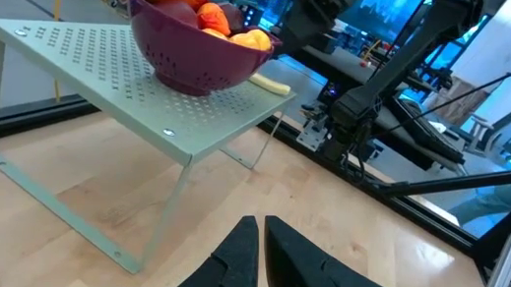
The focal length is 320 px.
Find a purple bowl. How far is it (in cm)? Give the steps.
Pixel: (201, 64)
Endpoints: (133, 32), (246, 79)
Size in the image = sqrt((246 - 133)^2 + (79 - 32)^2) = 122 px
Actual size ≈ 11.1 cm
Depth = focal length * actual size / size in the image = 320 * 11.1 / 122 = 29.1 cm
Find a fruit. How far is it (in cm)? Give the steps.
Pixel: (212, 19)
Endpoints: (197, 12), (227, 21)
Size in the image = sqrt((227 - 197)^2 + (21 - 12)^2) = 31 px
Actual size ≈ 2.9 cm
Depth = focal length * actual size / size in the image = 320 * 2.9 / 31 = 29.9 cm
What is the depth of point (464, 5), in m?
0.563
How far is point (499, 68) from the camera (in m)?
4.252
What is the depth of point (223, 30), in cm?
29.7
